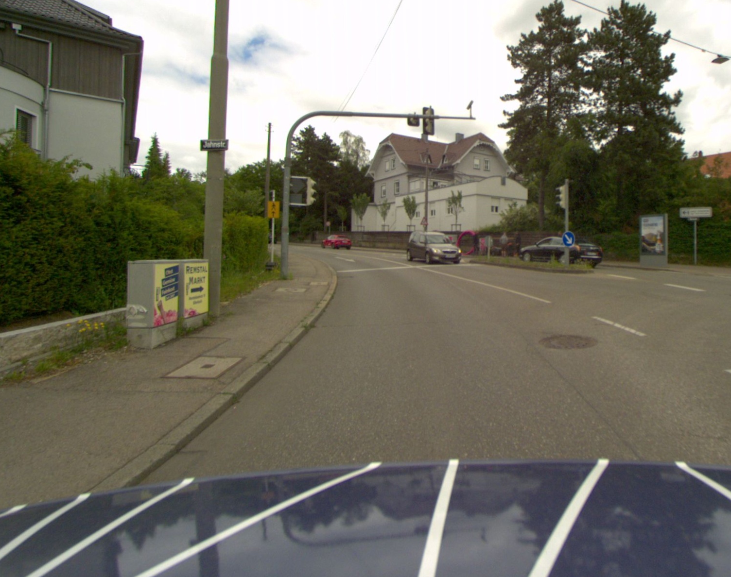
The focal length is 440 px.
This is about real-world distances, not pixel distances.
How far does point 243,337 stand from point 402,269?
12066 millimetres

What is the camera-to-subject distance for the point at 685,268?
19.4 meters

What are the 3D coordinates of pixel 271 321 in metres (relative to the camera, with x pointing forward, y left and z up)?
(8.92, 1.61, -0.58)

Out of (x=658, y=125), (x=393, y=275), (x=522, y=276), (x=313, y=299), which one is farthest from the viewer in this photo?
(x=658, y=125)

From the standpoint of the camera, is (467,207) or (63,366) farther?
(467,207)

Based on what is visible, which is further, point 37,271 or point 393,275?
point 393,275

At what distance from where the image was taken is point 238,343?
7337 millimetres

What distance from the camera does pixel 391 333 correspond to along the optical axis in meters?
7.82

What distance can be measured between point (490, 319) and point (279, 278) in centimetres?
915

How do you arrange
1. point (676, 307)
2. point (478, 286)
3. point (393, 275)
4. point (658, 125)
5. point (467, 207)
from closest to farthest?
point (676, 307) → point (478, 286) → point (393, 275) → point (658, 125) → point (467, 207)

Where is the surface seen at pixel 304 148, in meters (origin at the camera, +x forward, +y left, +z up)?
(68.25, 8.53, 21.17)

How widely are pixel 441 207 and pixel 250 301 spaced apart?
3756 cm

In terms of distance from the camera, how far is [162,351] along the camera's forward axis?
22.0 feet

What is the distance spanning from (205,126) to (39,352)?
4.04m

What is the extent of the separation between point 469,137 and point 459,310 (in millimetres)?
53391

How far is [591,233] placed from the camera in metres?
25.1

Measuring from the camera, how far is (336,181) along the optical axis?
6140 centimetres

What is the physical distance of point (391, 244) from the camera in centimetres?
4600

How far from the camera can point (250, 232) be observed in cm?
1645

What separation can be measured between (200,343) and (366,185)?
214 feet

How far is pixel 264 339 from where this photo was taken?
299 inches

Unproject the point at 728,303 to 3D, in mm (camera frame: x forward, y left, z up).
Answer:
(8677, -8234, -413)

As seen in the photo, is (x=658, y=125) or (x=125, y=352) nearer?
(x=125, y=352)
